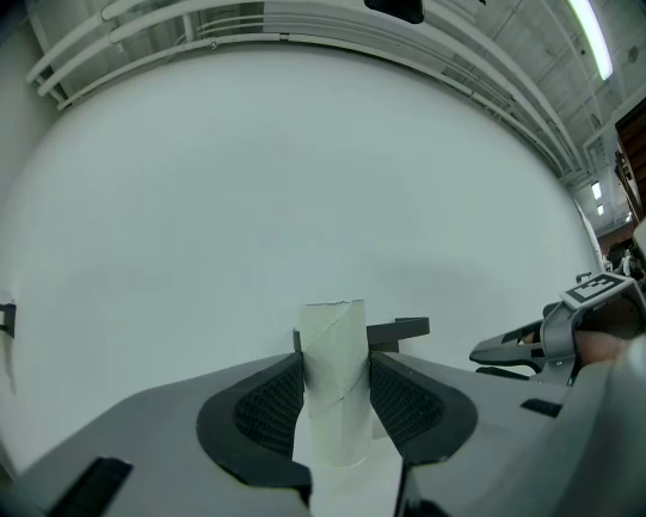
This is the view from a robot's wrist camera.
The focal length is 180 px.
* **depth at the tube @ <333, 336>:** 9.8 centimeters.
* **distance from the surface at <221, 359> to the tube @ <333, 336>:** 23.4 centimeters.
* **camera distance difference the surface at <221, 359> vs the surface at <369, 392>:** 13.0 centimeters.
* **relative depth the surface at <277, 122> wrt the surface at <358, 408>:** 29.1 centimeters.
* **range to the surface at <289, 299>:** 26.9 centimeters.
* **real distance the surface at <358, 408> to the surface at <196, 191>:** 41.3 centimeters.
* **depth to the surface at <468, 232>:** 35.0 centimeters.
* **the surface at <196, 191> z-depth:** 30.6 centimeters.
